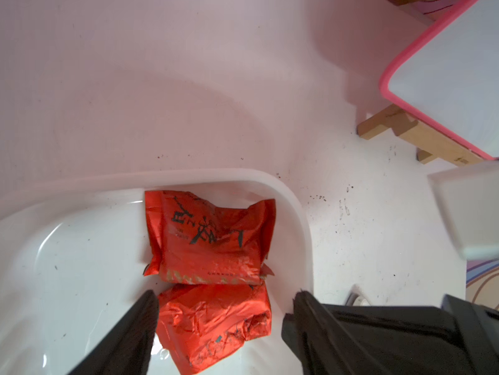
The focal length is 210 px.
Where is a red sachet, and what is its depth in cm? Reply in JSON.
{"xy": [210, 242], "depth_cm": 13.1}
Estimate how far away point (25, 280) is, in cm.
11.5
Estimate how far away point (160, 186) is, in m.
0.145
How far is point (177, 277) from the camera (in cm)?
12.5
